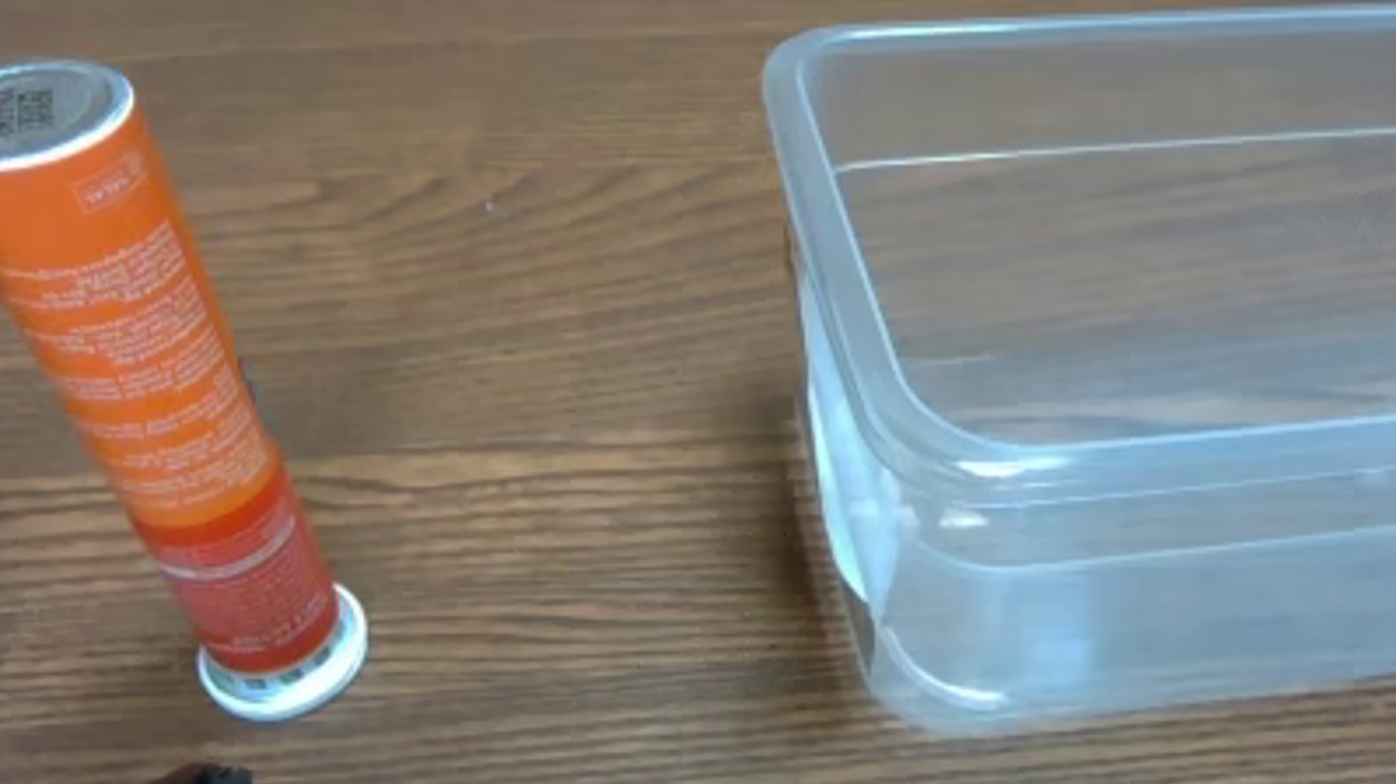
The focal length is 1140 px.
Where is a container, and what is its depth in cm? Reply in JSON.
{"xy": [1334, 386], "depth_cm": 32.4}
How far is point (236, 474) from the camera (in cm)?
19.3
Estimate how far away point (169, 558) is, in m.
0.202
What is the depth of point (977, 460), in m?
0.172
